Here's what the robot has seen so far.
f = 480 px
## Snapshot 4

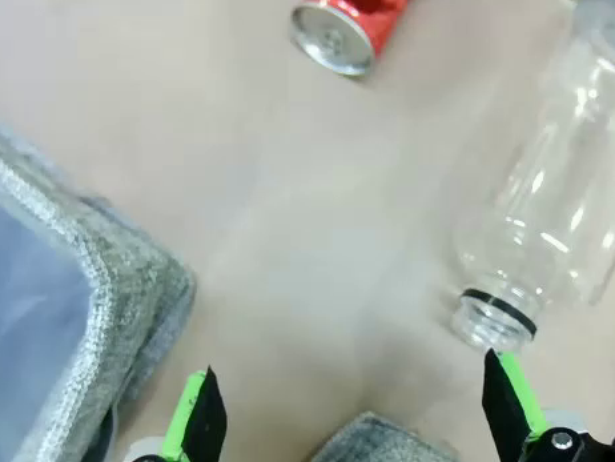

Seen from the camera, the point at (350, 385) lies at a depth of 9.7 inches.
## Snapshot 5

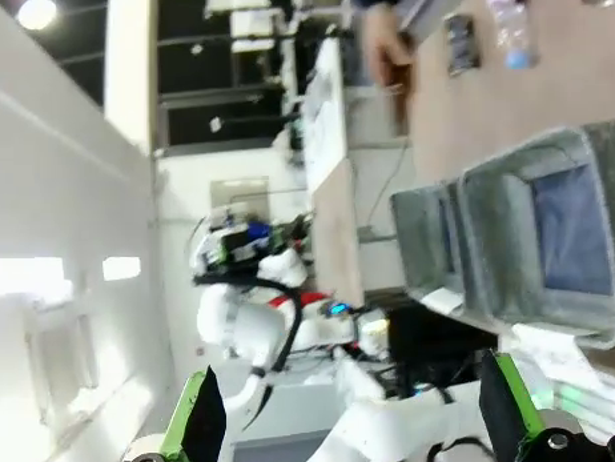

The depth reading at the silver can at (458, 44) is 30.4 inches.
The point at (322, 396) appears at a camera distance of 189.7 inches.
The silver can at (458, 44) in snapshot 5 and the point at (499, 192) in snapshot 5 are 11.4 inches apart.
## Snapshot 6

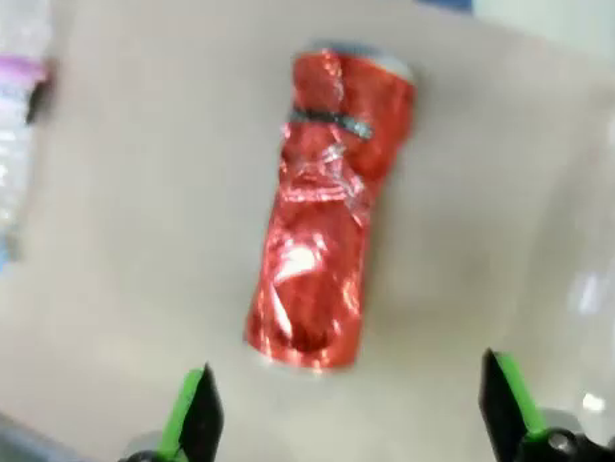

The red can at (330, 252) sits 7.3 inches from the camera.
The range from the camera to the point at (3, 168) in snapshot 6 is 10.4 inches.
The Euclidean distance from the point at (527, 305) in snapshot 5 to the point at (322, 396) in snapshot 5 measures 176.1 inches.
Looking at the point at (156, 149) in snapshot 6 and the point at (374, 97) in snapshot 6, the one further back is the point at (156, 149) in snapshot 6.
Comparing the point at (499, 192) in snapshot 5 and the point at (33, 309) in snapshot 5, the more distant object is the point at (33, 309) in snapshot 5.
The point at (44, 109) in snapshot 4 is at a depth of 10.1 inches.
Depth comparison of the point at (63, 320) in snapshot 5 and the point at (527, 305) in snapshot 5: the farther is the point at (63, 320) in snapshot 5.
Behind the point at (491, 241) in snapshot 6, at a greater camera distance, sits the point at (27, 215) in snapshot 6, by 2.2 inches.
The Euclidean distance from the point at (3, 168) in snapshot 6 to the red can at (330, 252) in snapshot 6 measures 8.7 inches.
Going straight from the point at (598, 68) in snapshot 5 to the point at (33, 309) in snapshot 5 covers 113.2 inches.
